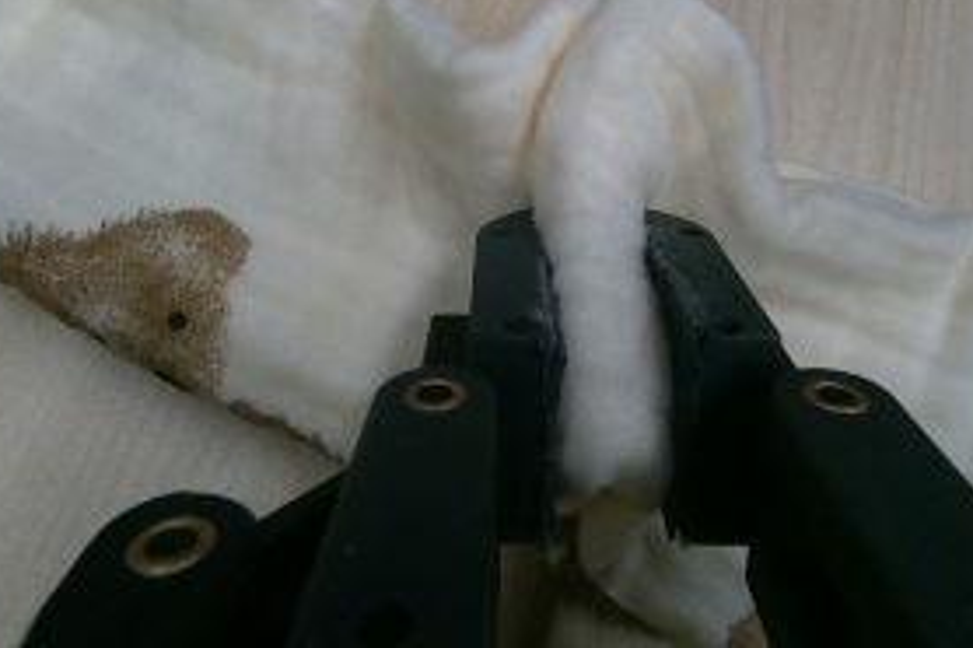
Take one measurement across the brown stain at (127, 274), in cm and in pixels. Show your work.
True span ≈ 1.6 cm
Endpoints: (94, 335), (164, 210)
Apparent span = √((164 − 94)² + (335 − 210)²) = 143 px
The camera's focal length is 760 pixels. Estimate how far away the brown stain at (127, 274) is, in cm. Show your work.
Depth = focal length × true span ÷ apparent span = 760 × 1.6 ÷ 143 = 8.5 cm
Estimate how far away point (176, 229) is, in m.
0.090
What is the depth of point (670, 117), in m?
0.111
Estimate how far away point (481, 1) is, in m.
0.142
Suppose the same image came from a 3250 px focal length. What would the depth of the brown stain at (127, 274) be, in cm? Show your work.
Depth = focal length × true span ÷ apparent span = 3250 × 1.6 ÷ 143 = 36.4 cm
